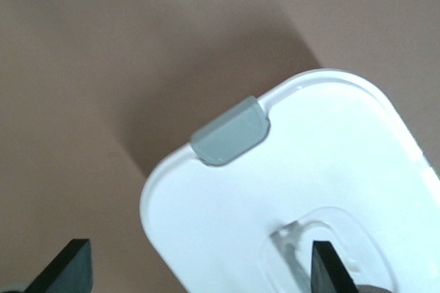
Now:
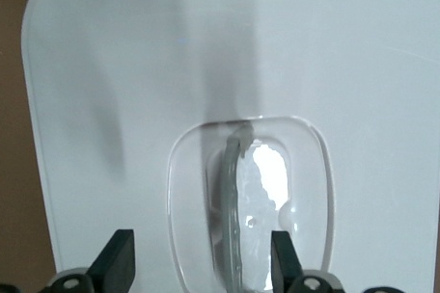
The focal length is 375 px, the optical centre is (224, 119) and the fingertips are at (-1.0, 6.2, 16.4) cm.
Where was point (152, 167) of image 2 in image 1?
[253, 272]
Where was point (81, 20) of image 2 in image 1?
[172, 219]
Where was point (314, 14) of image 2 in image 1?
[298, 146]
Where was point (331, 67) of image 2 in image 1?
[327, 169]
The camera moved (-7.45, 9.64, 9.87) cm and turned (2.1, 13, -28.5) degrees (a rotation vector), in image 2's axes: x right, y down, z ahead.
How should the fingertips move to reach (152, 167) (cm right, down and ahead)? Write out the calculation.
Match in image 1: (253, 272)
Lens distortion: small
With the camera's turn undone = (253, 272) rotated by (-2.1, -13, 28.5) degrees = (86, 267)
Shift in y = 267 - 167 = 100 px
Pixels from centre = 267 - 119 = 148 px
Depth = (focal length * move down - pixels from centre * move ahead) / shift = (375 * 9.64 - 148 * 9.87) / 100 = (3615 - 1460.76) / 100 = 2154.24 / 100 = 21.5 cm
Right of the camera = (x - centre x) * depth / focal length = (152 - 224) * 21.5 / 375 = -4.1 cm
Down from the camera = (y - centre y) * depth / focal length = (167 - 119) * 21.5 / 375 = 2.8 cm
Offset = (right, down, depth) - fingertips = (-4.1, 2.8, 21.5) - (-1.0, 6.2, 16.4) = (-3.1, -3.4, 5.1) cm
Between the fingers? no
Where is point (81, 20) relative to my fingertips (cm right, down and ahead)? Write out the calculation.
Match in image 1: (172, 219)
Lens distortion: small
With the camera's turn undone = (172, 219) rotated by (-2.1, -13, 28.5) degrees = (34, 179)
Shift in y = 179 - 20 = 159 px
Pixels from centre = 179 - 119 = 60 px
Depth = (focal length * move down - pixels from centre * move ahead) / shift = (375 * 9.64 - 60 * 9.87) / 159 = (3615 - 592.2) / 159 = 3022.8 / 159 = 19.0 cm
Right of the camera = (x - centre x) * depth / focal length = (81 - 224) * 19.0 / 375 = -7.2 cm
Down from the camera = (y - centre y) * depth / focal length = (20 - 119) * 19.0 / 375 = -5.0 cm
Offset = (right, down, depth) - fingertips = (-7.2, -5.0, 19.0) - (-1.0, 6.2, 16.4) = (-6.2, -11.2, 2.6) cm
Between the fingers? no
